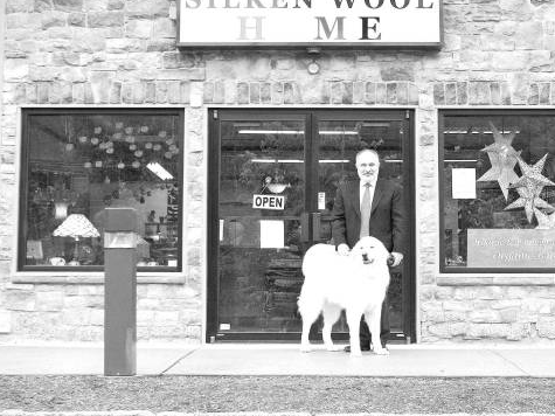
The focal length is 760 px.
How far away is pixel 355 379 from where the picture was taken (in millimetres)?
5957

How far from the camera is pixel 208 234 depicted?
321 inches

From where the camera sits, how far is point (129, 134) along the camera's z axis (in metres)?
8.27

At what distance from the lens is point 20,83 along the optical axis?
327 inches

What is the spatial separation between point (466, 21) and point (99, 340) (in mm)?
5169

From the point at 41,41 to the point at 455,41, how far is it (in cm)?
448

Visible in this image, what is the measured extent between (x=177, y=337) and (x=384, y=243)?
2430 mm

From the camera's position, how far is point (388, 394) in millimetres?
5358

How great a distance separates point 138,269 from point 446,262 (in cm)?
328

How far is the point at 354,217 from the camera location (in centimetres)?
735

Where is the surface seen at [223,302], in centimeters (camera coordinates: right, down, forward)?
(-57, 100, 814)

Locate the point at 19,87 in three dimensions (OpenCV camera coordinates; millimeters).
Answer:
(-2780, -1305, 8282)

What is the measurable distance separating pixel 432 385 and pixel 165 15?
4880 millimetres

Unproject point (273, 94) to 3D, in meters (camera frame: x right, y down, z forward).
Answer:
(-0.04, -1.22, 8.09)

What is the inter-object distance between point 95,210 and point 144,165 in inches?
28.7

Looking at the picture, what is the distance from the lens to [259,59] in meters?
8.15

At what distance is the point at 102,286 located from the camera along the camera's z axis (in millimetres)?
8083

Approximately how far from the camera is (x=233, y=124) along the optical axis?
26.9ft
